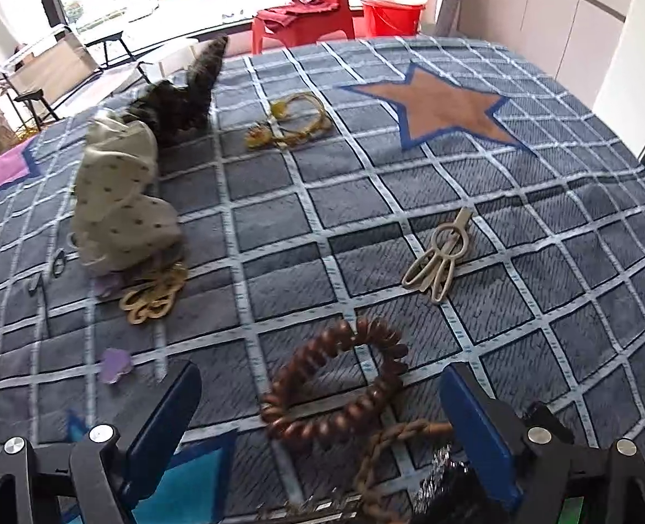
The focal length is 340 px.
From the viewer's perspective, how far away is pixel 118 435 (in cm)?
6.3

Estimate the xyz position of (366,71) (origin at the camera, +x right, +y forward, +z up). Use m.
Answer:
(0.041, 0.279, 0.178)

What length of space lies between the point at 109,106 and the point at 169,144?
165 mm

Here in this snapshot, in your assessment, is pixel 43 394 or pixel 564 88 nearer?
pixel 43 394

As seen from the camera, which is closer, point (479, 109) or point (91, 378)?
point (91, 378)

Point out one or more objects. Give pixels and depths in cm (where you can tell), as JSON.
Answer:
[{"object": "pale loop-shaped clip", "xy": [441, 254], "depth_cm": 15.8}, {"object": "dark metal hair clip", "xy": [275, 520], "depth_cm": 9.5}, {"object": "brown spiral hair tie", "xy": [334, 385]}, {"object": "beige dotted cloth bow", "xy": [122, 193], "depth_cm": 14.6}, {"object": "dark patterned bow", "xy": [183, 99], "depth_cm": 19.5}, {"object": "brown braided band", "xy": [381, 468]}]

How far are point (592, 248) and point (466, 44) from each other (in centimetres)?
31.7

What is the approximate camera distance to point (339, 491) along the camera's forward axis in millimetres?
104

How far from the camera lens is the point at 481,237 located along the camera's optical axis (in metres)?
0.17

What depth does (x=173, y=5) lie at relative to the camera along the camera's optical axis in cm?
134.4

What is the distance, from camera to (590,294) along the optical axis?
143 mm

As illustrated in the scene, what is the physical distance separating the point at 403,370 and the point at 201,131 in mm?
214

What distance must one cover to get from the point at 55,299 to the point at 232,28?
73.61 inches

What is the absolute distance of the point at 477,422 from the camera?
7.6 cm

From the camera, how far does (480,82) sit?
27.2 centimetres

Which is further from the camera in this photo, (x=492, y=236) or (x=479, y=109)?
(x=479, y=109)

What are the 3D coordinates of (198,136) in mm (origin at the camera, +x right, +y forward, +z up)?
(-90, 227, 93)

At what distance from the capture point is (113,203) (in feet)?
0.47
